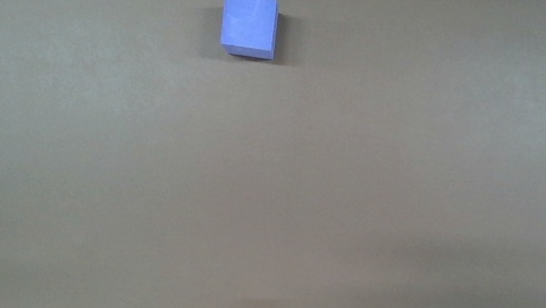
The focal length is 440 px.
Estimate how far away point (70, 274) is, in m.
0.591
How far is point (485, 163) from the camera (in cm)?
59.9
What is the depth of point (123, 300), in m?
0.599
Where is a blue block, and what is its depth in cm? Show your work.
Location: (249, 14)
Edges: (223, 22), (276, 28)
Span in the image = sqrt((276 - 223)^2 + (28 - 22)^2) = 53 px
Real span: about 6.1 cm
Distance from the camera = focal length * real span / span in the image = 440 * 6.1 / 53 = 50.6 cm
